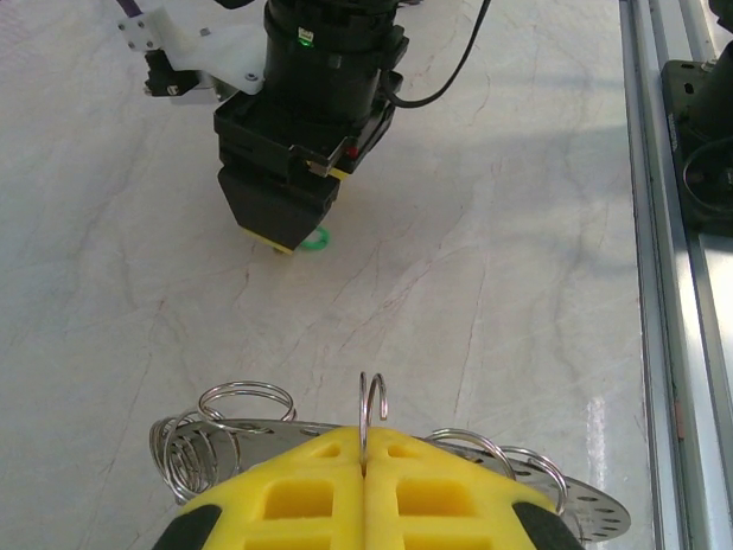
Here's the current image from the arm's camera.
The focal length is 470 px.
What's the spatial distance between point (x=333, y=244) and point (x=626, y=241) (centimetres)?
About 19.1 centimetres.

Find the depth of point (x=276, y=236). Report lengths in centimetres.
26.5 centimetres.

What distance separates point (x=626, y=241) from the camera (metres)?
Approximately 0.302 metres.

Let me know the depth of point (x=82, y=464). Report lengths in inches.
Estimated at 9.0 inches.

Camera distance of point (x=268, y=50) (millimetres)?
211 millimetres, roughly.

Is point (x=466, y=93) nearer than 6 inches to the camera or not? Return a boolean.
False

